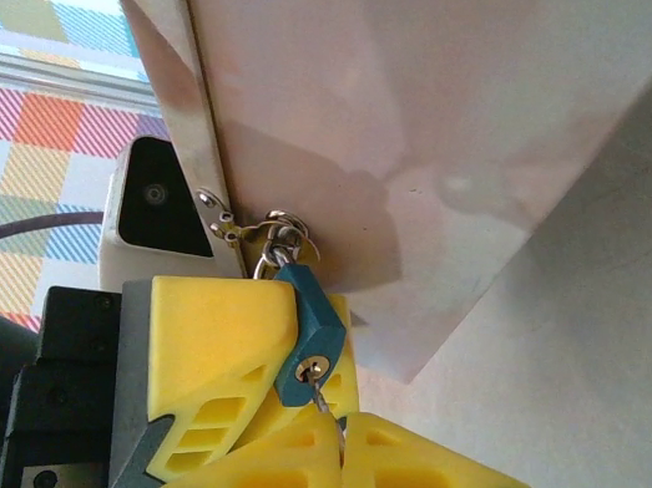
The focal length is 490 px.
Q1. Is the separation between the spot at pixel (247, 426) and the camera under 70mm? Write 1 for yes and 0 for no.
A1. 0

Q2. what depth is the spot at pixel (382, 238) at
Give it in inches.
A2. Estimated at 5in.

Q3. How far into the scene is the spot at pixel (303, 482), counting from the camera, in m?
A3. Roughly 0.07m.

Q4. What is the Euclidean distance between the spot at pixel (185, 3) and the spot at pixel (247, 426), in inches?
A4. Approximately 4in.

